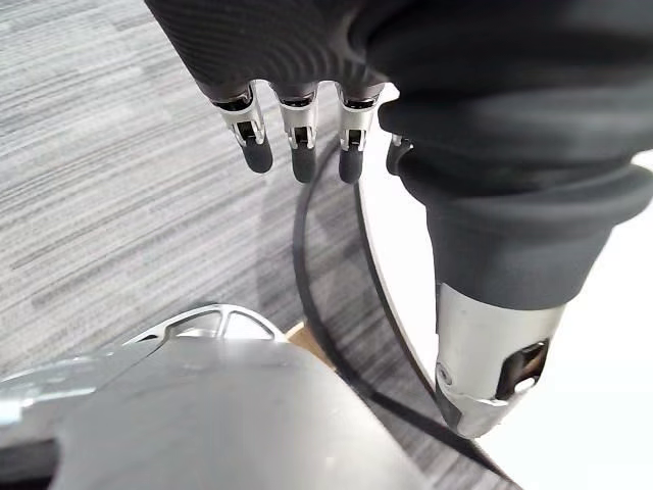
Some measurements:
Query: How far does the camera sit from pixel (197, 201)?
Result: It's about 57.3 cm away.
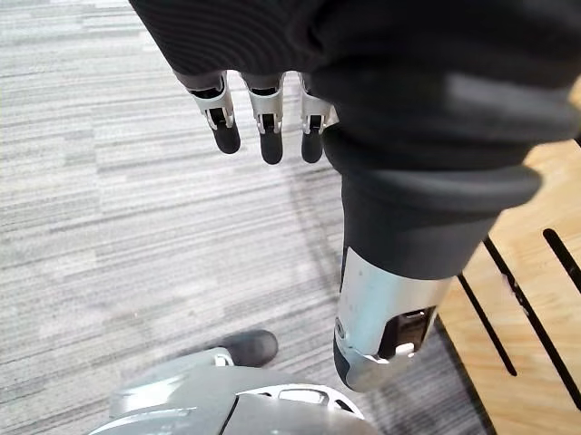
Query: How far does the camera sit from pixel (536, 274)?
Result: It's about 40.1 cm away.
